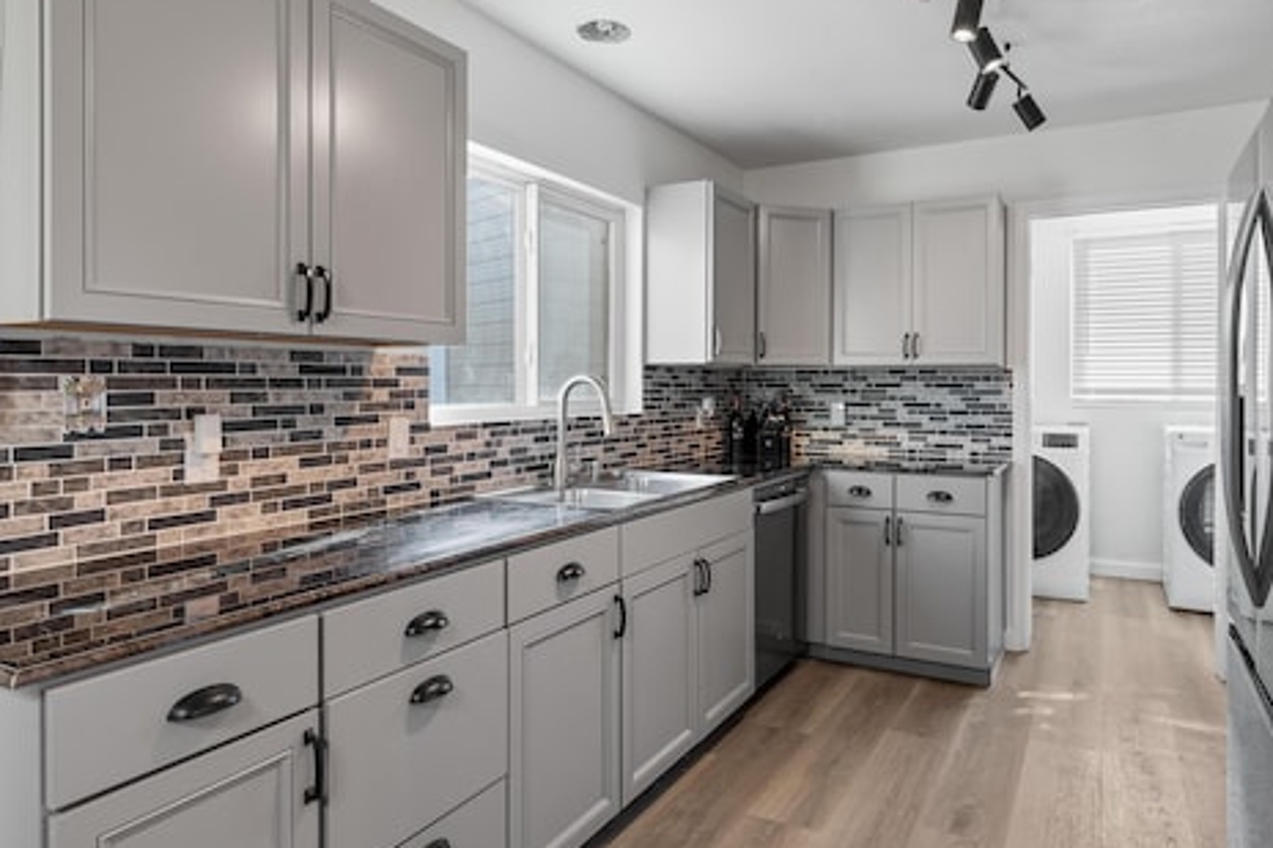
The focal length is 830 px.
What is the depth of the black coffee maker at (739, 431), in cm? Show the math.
Opposite edges: (742, 399), (738, 472)
True size ≈ 37.3 cm
Apparent size = √((742 − 738)² + (472 − 399)²) = 73 px
Distance = focal length × true size / apparent size = 830 × 37.3 / 73 = 424.1 cm
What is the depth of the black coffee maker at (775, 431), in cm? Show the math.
Opposite edges: (773, 400), (773, 470)
True size ≈ 35.4 cm
Apparent size = 470 − 400 = 70 px
Distance = focal length × true size / apparent size = 830 × 35.4 / 70 = 419.7 cm
